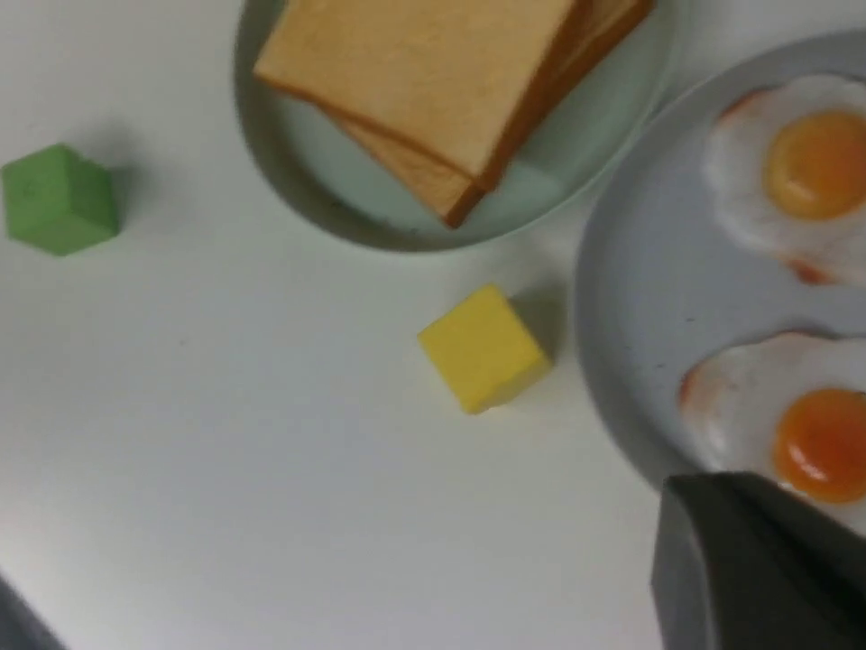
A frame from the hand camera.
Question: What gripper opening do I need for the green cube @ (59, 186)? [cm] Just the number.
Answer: 5

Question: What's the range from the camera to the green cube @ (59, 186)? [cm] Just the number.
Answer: 36

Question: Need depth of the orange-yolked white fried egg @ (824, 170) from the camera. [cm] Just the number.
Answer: 29

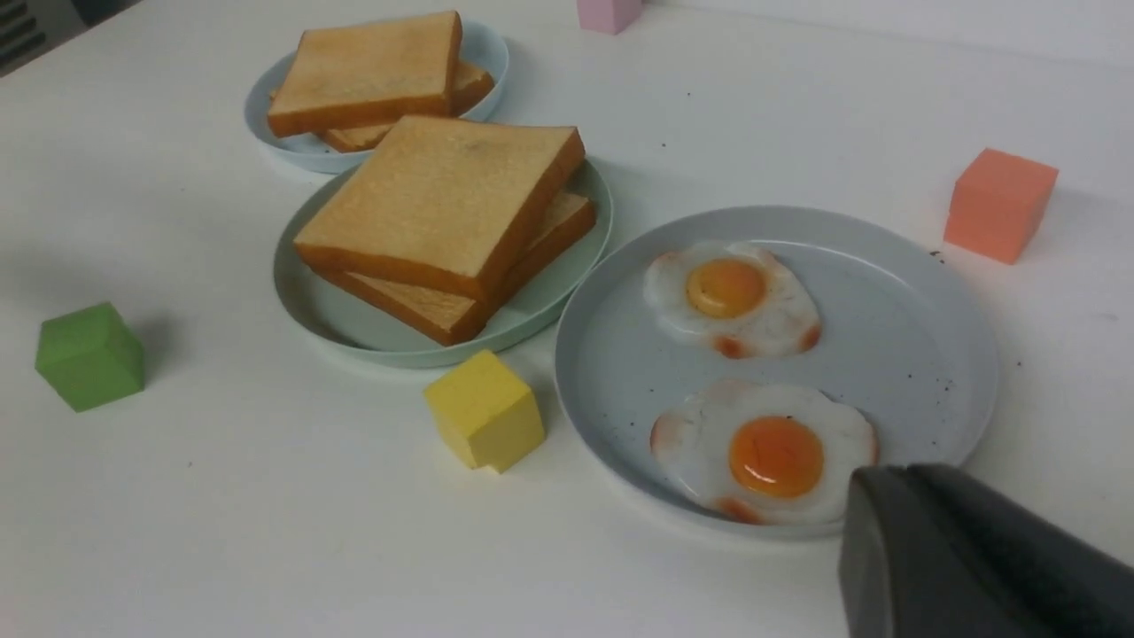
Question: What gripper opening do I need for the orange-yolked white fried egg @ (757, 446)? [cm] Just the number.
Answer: 9

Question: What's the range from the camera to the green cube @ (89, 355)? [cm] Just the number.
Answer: 39

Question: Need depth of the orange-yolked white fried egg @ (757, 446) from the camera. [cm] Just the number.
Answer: 33

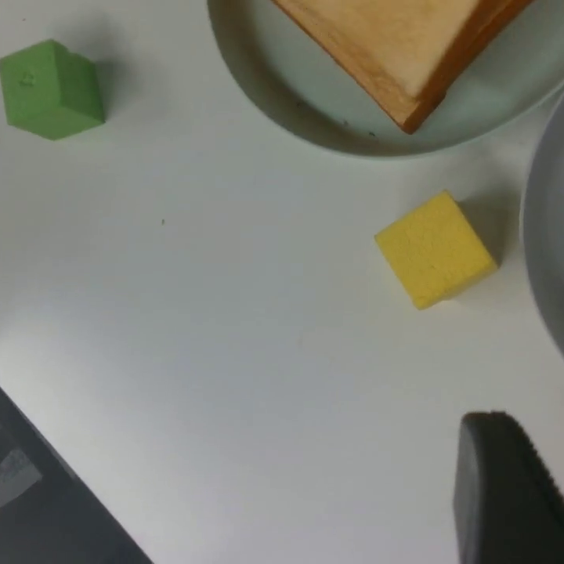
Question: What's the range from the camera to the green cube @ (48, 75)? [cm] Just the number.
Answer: 35

